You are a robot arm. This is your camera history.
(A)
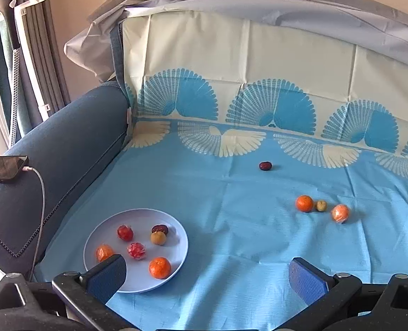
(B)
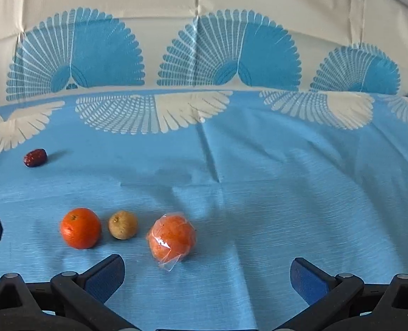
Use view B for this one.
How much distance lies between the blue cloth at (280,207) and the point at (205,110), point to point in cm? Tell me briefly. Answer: The distance is about 21.1 cm.
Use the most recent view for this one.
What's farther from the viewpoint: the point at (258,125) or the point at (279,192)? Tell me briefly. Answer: Looks like the point at (258,125).
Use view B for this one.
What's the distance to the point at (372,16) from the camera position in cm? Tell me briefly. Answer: That's 43.2 cm.
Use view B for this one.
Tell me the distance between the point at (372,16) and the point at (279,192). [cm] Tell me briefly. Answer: I'd say 50.2 cm.
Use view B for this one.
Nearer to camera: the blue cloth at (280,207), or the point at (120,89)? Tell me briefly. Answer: The blue cloth at (280,207), it seems.
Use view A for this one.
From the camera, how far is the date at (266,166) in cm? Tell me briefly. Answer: Approximately 65.5 cm.
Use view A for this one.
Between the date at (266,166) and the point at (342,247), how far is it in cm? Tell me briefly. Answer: About 28.4 cm apart.
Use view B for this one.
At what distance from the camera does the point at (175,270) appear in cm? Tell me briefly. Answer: Around 19.4 cm.
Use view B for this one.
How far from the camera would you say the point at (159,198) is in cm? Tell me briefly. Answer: It's about 25.5 cm away.
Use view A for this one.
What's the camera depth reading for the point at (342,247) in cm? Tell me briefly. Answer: Estimated at 44.5 cm.
